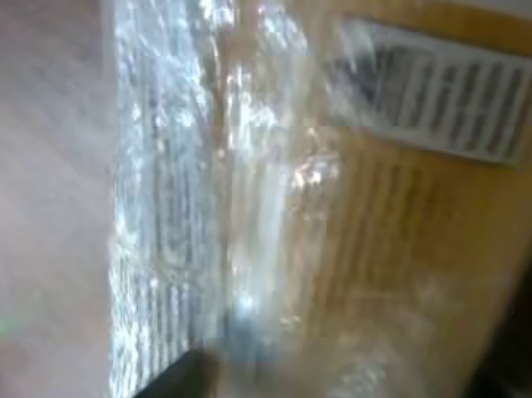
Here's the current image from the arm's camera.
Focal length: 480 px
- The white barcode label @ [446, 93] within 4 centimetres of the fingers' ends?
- No.
